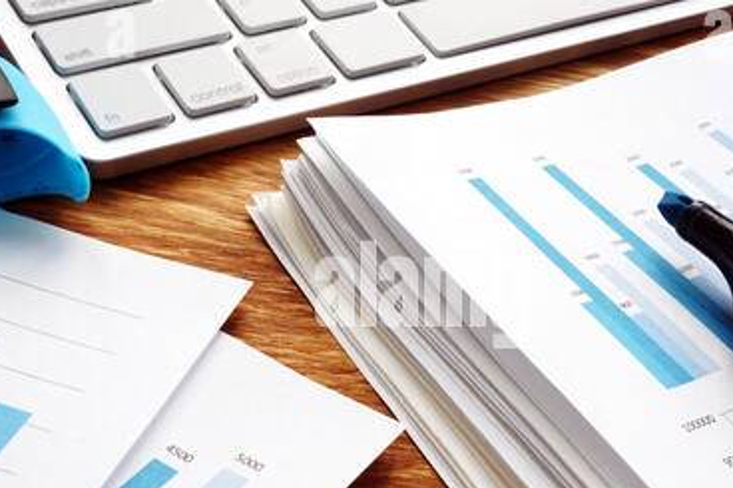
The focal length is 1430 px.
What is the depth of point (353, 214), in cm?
27.1
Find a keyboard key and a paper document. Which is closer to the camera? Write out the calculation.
Keyboard key: at (369, 44), depth ≈ 31.0 cm
Paper document: at (220, 483), depth ≈ 23.4 cm
Depths: 23.4 < 31.0
Closer: paper document
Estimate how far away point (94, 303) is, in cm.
25.7
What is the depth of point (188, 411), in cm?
24.5
